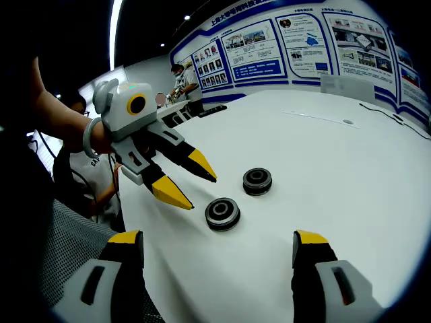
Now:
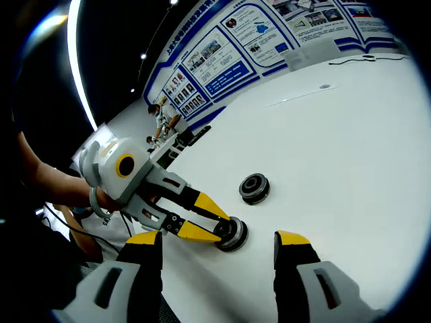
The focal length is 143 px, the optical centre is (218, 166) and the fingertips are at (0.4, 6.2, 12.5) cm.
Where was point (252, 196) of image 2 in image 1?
[254, 187]
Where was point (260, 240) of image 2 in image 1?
[251, 230]
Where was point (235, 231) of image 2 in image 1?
[229, 213]
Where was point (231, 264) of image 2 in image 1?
[216, 243]
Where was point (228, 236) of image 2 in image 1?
[222, 216]
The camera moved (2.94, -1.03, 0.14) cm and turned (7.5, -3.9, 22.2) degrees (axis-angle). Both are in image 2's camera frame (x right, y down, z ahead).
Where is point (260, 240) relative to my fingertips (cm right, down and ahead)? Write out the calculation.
In image 1: (251, 230)
Lens distortion: noticeable, but triangulation still works here
Without the rotation = (251, 230) rotated by (-7.5, 3.9, -22.2) degrees = (291, 234)
Shift in x = 291 − 260 = 31 px
Pixels from centre = 291 − 218 = 73 px
Depth = (focal length × move right − pixels from centre × move ahead) / shift = (143 × 2.94 − 73 × 0.14) / 31 = (420.42 − 10.22) / 31 = 410.2 / 31 = 13.2 cm
Right of the camera ≈ 4.5 cm
Down from the camera ≈ 7.9 cm
Offset = (right, down, depth) − fingertips = (4.5, 7.9, 13.2) − (0.4, 6.2, 12.5) = (4.1, 1.7, 0.7) cm
Between the fingers? maybe
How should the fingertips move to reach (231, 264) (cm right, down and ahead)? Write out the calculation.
In image 1: (216, 243)
Lens distortion: noticeable, but triangulation still works here
Without the rotation = (216, 243) rotated by (-7.5, 3.9, -22.2) degrees = (262, 262)
Shift in x = 262 − 231 = 31 px
Pixels from centre = 262 − 218 = 44 px
Depth = (focal length × move right − pixels from centre × move ahead) / shift = (143 × 2.94 − 44 × 0.14) / 31 = (420.42 − 6.16) / 31 = 414.26 / 31 = 13.4 cm
Right of the camera ≈ 1.6 cm
Down from the camera ≈ 11.1 cm
Offset = (right, down, depth) − fingertips = (1.6, 11.1, 13.4) − (0.4, 6.2, 12.5) = (1.2, 4.9, 0.9) cm
Between the fingers? no
